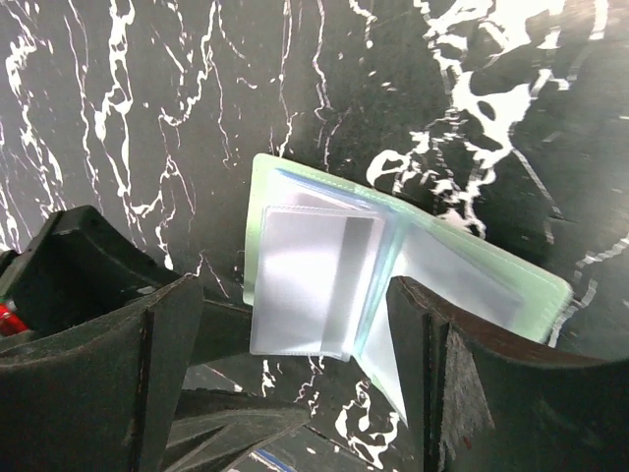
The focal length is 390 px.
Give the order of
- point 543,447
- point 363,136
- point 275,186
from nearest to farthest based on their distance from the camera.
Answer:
1. point 543,447
2. point 363,136
3. point 275,186

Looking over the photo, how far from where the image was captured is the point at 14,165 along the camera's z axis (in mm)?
367

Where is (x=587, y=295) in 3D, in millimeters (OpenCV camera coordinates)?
(111, 23, 157)

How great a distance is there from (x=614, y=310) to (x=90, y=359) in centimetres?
18.2

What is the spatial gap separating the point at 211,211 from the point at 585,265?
0.202m

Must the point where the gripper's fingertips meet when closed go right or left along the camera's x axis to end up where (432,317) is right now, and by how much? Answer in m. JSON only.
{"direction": "right", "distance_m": 0.039}

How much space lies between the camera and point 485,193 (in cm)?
16.2

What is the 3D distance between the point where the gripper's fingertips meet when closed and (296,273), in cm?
3.8

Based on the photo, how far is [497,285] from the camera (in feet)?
0.525

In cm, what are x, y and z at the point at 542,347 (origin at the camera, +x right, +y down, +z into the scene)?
(4.7, 2.2, 7.9)

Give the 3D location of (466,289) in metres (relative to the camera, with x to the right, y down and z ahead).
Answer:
(0.066, 0.022, 0.169)

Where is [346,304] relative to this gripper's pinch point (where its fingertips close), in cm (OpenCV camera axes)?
(2.4, 1.7, 5.3)

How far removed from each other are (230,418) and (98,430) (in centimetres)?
8.7

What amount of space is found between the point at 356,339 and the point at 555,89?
5.90 inches

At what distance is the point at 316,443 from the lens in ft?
0.967

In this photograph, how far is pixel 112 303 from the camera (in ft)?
0.588

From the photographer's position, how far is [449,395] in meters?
0.090

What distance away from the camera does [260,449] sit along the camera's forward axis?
0.338 m

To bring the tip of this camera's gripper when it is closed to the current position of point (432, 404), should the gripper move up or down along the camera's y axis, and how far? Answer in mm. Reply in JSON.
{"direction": "down", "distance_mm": 26}

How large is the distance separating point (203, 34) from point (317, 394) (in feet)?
0.765

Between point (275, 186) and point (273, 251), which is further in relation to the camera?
point (275, 186)

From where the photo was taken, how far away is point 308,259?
0.606 ft

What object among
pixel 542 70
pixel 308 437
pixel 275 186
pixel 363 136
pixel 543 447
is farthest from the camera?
pixel 308 437

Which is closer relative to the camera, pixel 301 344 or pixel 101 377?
pixel 101 377

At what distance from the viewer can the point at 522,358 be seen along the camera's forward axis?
68mm

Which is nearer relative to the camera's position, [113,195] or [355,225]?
[355,225]

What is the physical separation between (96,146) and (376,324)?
24.2 centimetres
